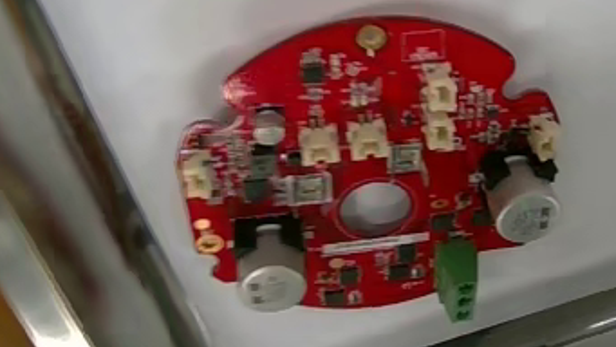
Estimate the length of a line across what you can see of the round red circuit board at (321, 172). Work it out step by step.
Actual size ≈ 9.1 cm
Opposite edges: (186, 204), (557, 117)
Size in pixels = √((557 - 186)² + (204 - 117)²) = 381 px
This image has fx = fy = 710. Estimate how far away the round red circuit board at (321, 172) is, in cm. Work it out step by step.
Distance from the camera = focal length · actual size / size in pixels = 710 · 9.1 / 381 = 17.0 cm
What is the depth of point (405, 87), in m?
0.160
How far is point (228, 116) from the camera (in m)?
0.168
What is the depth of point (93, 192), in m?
0.165
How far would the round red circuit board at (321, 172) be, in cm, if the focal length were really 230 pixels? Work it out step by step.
Distance from the camera = focal length · actual size / size in pixels = 230 · 9.1 / 381 = 5.5 cm
